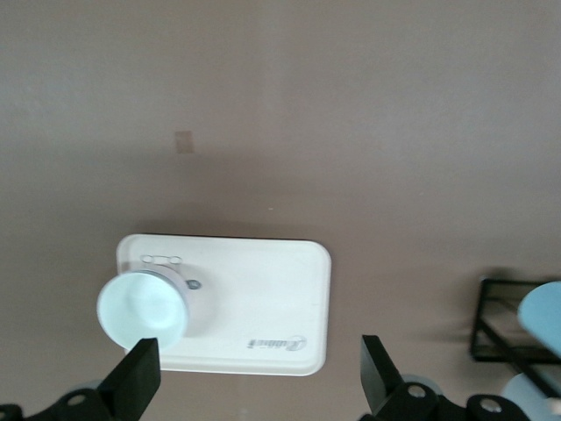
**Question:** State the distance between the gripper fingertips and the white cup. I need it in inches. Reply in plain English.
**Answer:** Measured from the fingertips, the white cup is 15.5 inches away.

